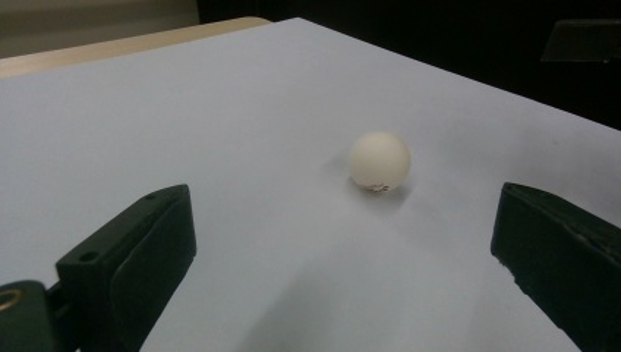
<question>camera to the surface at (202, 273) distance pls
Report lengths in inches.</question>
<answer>6.2 inches</answer>
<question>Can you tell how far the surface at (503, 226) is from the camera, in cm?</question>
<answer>8.1 centimeters</answer>
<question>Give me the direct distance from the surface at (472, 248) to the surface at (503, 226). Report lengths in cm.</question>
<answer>12.3 centimeters</answer>
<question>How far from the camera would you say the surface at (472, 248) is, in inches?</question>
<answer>7.5 inches</answer>
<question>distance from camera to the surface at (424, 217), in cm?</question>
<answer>20.5 centimeters</answer>
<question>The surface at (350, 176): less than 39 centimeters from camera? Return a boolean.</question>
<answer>true</answer>
